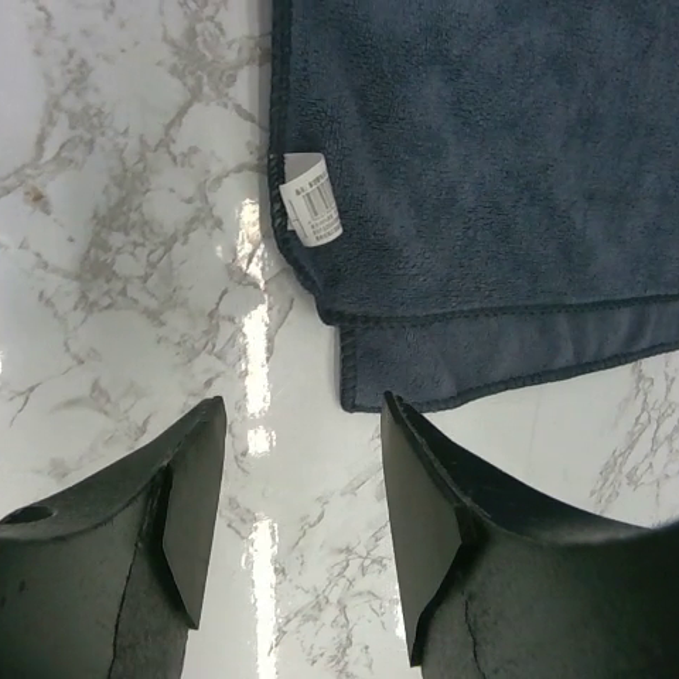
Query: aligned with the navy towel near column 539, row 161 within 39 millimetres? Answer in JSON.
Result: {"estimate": false}
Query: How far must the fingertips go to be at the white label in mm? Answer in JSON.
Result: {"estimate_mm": 68}
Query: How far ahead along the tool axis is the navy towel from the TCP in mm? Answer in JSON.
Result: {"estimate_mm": 103}
